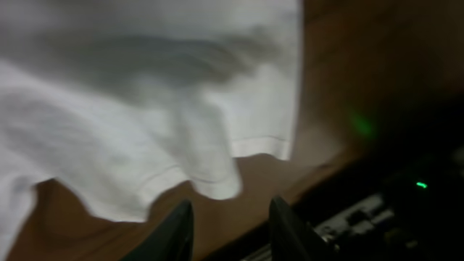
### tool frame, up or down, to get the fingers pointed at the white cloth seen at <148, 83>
Up.

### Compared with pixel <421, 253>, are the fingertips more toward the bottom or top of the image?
Top.

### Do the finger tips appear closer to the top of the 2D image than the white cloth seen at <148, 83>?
No.

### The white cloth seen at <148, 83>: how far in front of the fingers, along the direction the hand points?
Roughly 4.1 cm.

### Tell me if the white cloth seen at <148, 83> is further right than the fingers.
no

